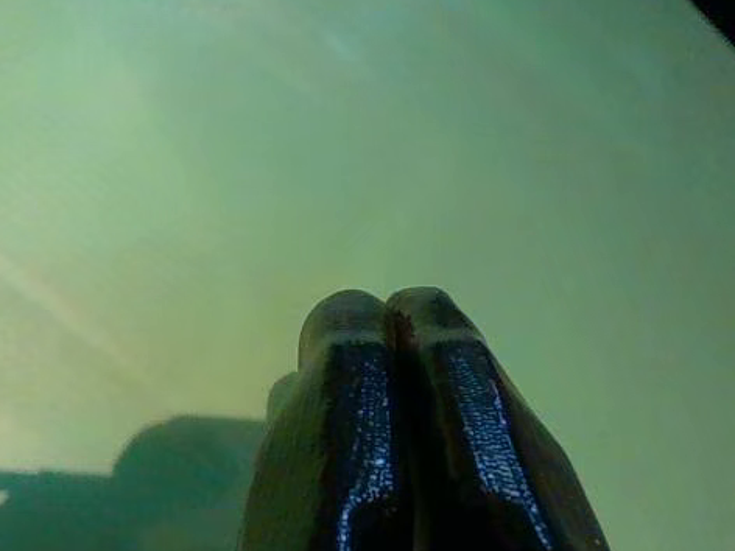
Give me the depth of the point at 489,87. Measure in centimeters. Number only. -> 26.7
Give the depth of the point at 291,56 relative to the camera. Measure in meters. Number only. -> 0.206
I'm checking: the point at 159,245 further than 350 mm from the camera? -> no
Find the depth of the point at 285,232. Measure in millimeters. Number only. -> 168
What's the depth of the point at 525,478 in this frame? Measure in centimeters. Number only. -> 6.1
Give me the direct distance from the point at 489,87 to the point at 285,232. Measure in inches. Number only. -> 5.5
